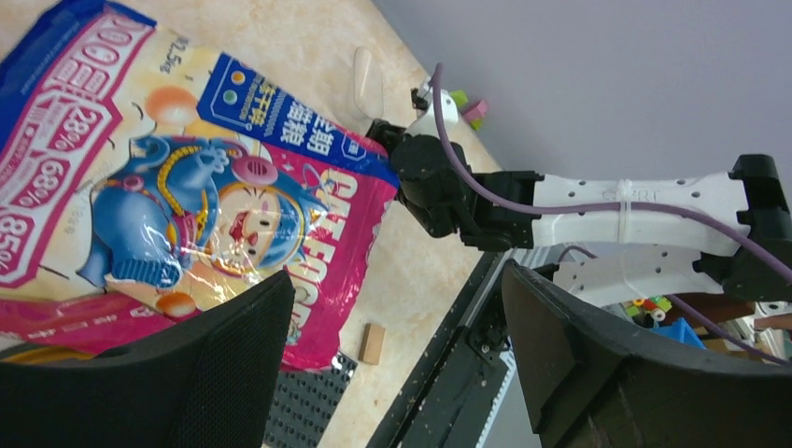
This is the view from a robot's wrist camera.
**Distance the end effector must still advance to come level with the bag at x=185, y=186?**
13.7 centimeters in the pointing direction.

**Sideways adjustment for the bag at x=185, y=186?**
Looks like 16.5 centimeters left.

